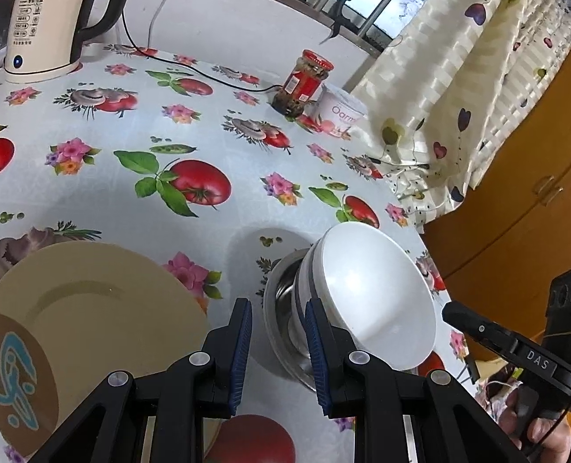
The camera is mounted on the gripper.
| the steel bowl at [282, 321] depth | 17.9 cm |
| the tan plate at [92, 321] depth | 12.2 cm |
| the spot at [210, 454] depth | 12.3 cm |
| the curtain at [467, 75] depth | 51.4 cm |
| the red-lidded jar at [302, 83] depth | 44.8 cm |
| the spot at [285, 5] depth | 46.6 cm |
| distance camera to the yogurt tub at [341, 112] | 51.0 cm |
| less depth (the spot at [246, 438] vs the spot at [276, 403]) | the spot at [246, 438] |
